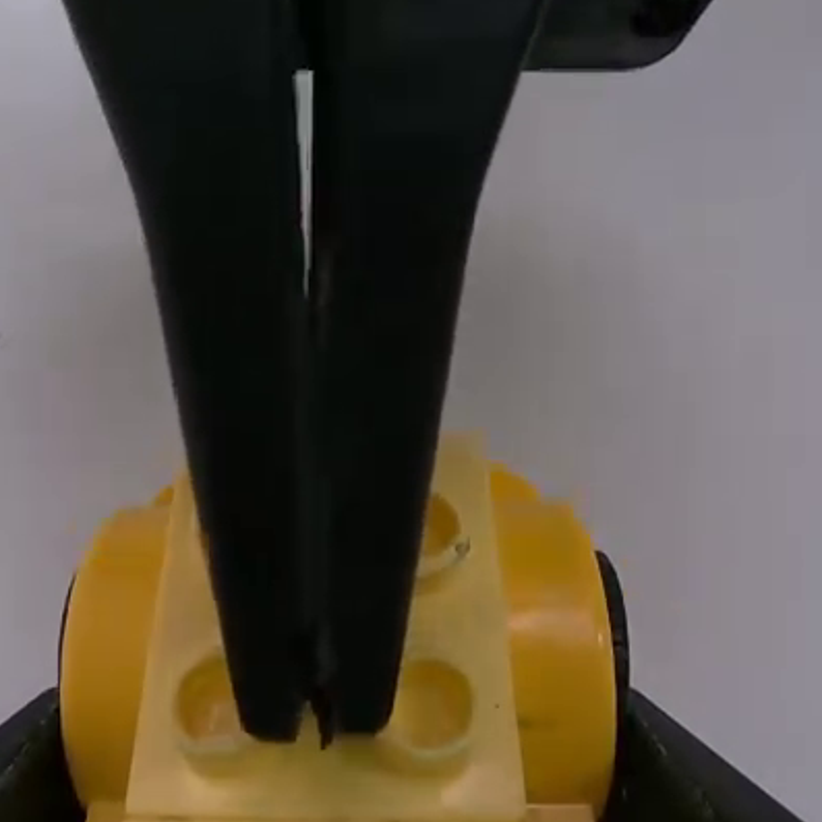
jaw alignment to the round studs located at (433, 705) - right by 0.9 centimetres, then up by 2.2 centimetres
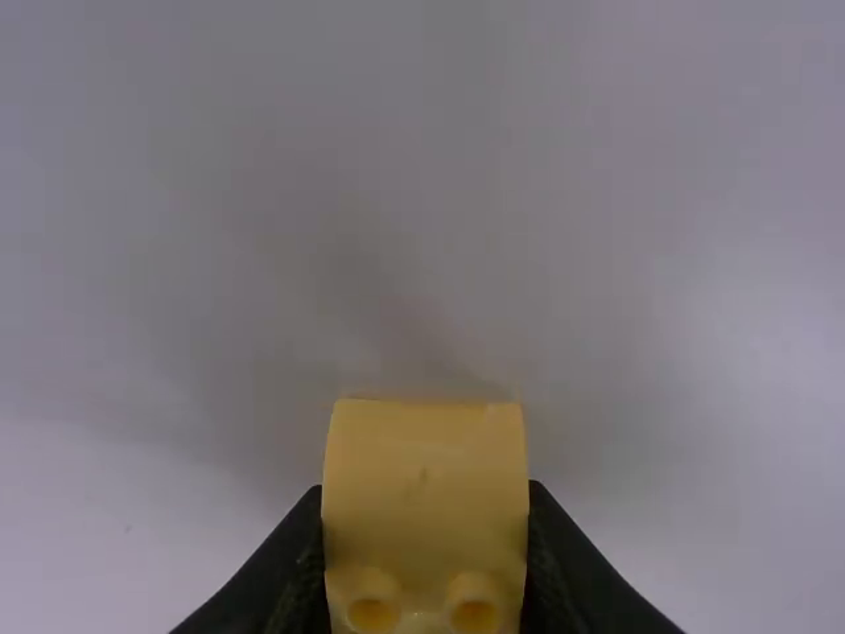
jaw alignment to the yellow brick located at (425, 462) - left by 0.0 centimetres, then up by 1.8 centimetres
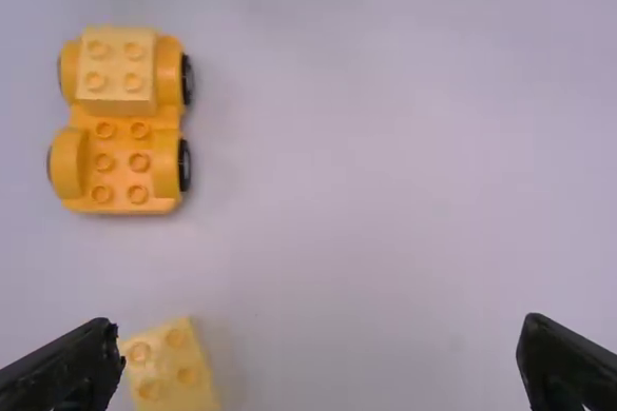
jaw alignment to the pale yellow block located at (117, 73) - left by 9.2 centimetres, then up by 3.8 centimetres
